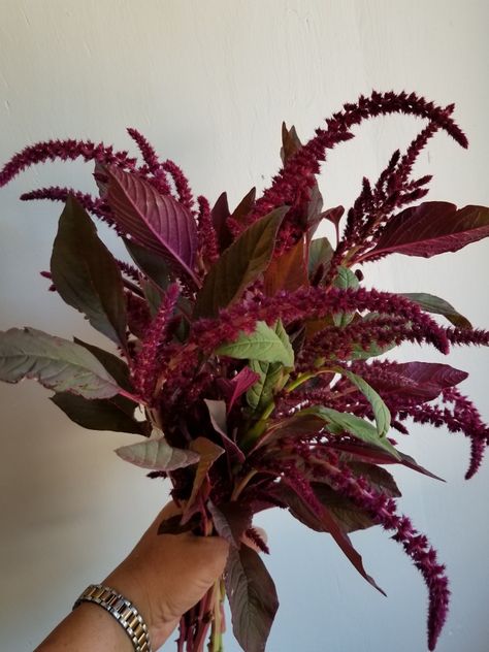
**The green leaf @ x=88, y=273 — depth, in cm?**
59.9 cm

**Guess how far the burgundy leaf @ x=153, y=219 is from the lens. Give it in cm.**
59.0 cm

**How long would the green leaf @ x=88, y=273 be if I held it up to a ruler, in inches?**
4.6 in

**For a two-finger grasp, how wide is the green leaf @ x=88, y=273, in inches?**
1.9 in

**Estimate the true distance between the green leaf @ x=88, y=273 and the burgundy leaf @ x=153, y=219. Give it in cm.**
6.3 cm

